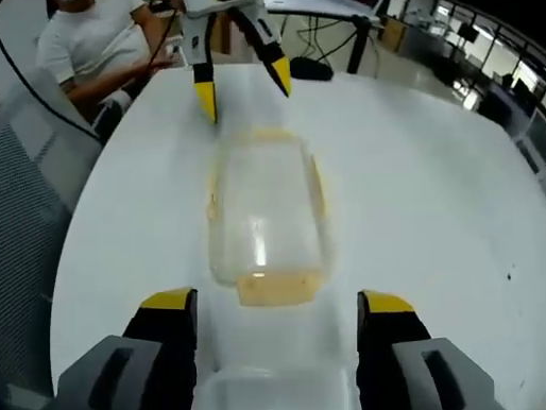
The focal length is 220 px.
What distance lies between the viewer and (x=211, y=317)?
6.29 inches

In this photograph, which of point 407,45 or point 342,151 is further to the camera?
point 407,45

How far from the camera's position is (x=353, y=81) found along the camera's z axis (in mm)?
412

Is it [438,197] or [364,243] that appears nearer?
[364,243]

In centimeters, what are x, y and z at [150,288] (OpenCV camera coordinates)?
(-10.6, 7.4, 16.6)

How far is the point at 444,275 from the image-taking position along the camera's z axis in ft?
0.61

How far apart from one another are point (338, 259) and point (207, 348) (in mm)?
136

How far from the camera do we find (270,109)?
0.31 m

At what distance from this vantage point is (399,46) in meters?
3.02

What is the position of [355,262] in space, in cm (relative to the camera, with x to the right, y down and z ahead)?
(7.6, 5.4, 19.4)

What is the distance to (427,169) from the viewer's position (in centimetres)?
27.7

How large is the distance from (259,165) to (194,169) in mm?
74

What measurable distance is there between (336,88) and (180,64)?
0.61 metres

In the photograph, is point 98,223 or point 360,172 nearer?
point 98,223

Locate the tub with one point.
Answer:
(270,408)

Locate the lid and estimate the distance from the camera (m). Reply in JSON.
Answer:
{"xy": [265, 212], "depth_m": 0.216}

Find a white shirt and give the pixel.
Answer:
(96, 31)

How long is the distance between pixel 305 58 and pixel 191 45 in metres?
0.28

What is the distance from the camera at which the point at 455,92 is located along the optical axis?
103.79 inches

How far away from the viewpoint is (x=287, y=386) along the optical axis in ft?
0.43
